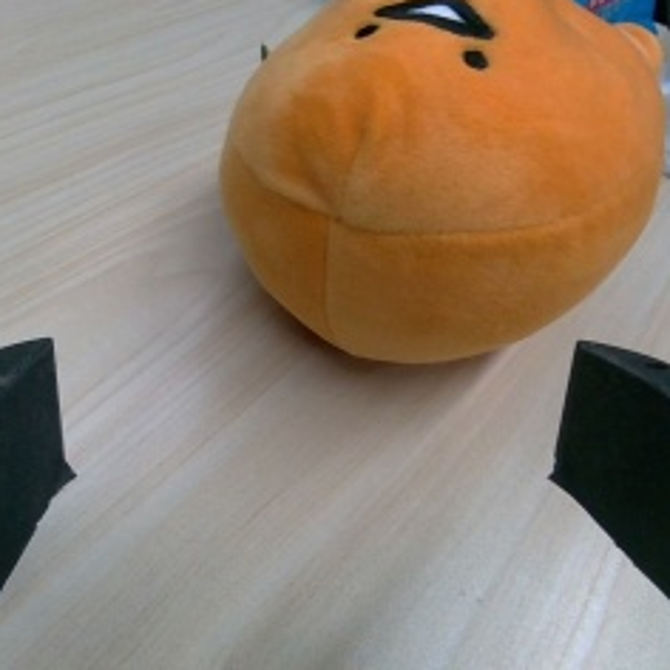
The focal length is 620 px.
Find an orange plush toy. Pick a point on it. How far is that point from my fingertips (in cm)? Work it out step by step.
Where the fingertips would meet: at (308, 370), depth: about 11.4 cm
Orange plush toy: at (444, 149), depth: about 13.2 cm
Forward = object depth - fingertip depth = 13.2 - 11.4 = 1.8 cm
Right of the fingertips: about 3.1 cm
Down from the fingertips: about -4.6 cm
Distance = sqrt(forward^2 + right^2 + down^2) = sqrt(1.8^2 + 3.1^2 + (-4.6)^2) = 5.8 cm
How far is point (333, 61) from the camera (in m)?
0.142
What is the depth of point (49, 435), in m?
0.089
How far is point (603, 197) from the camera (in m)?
0.143
